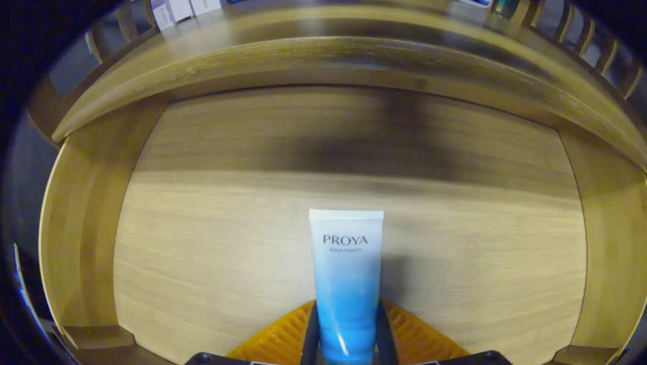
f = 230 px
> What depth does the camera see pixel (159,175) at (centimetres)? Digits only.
18.0
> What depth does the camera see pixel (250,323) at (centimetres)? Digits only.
12.5
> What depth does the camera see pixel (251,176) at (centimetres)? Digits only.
17.0
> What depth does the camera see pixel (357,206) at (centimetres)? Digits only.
15.3
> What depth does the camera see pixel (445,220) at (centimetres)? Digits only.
14.3
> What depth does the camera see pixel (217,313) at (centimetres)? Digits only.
12.9
